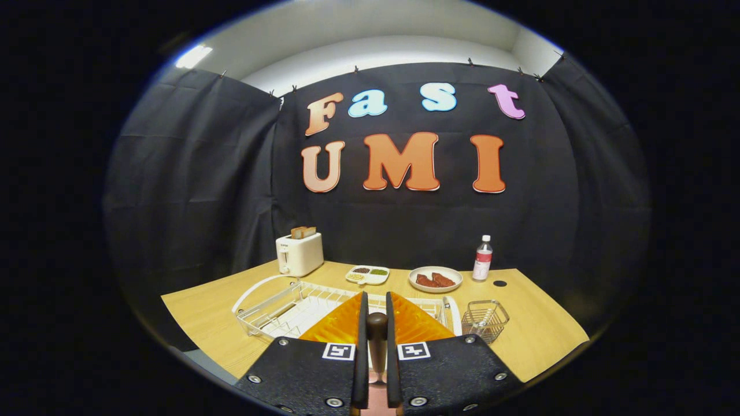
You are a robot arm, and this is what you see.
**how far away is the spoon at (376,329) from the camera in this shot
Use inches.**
4 inches

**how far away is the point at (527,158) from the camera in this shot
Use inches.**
24 inches

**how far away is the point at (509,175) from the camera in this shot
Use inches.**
26 inches

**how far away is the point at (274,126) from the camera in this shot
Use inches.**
38 inches

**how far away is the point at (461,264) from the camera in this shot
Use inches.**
29 inches

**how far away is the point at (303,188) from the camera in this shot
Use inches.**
38 inches

